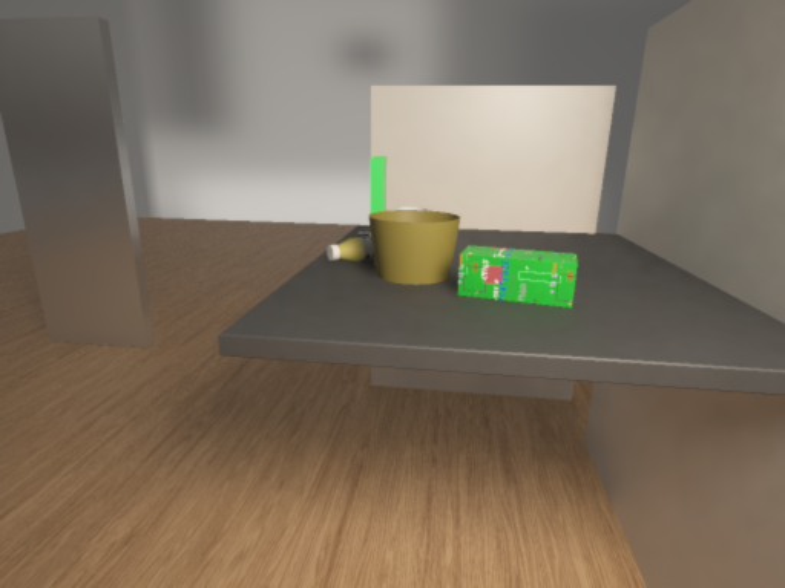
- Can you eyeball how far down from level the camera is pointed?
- 17 degrees
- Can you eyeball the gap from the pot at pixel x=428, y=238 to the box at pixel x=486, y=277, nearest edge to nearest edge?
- 3.1cm
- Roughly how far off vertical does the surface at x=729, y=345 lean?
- 90 degrees
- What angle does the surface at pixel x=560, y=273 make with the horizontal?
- 90 degrees
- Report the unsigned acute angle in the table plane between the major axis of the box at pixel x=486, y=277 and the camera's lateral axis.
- 19 degrees
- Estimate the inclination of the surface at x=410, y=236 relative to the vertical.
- 7 degrees
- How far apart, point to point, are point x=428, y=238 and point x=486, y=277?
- 11.9cm
